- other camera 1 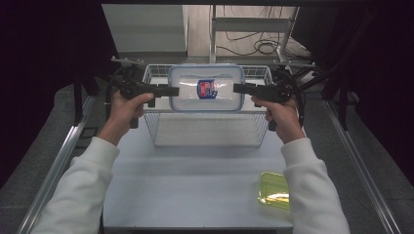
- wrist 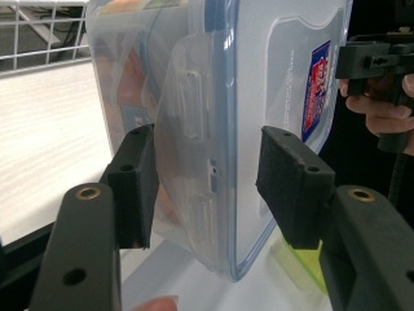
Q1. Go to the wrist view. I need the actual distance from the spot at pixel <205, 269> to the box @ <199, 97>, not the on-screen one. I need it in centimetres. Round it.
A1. 35cm

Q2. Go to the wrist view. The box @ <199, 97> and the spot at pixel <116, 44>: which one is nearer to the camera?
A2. the box @ <199, 97>

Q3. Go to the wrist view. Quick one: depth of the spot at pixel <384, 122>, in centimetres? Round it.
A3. 28cm

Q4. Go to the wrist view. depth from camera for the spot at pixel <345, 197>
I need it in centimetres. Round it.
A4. 8cm

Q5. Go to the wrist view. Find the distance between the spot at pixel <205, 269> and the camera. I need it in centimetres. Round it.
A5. 40cm

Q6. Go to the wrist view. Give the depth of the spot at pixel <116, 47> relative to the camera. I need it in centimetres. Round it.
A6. 13cm

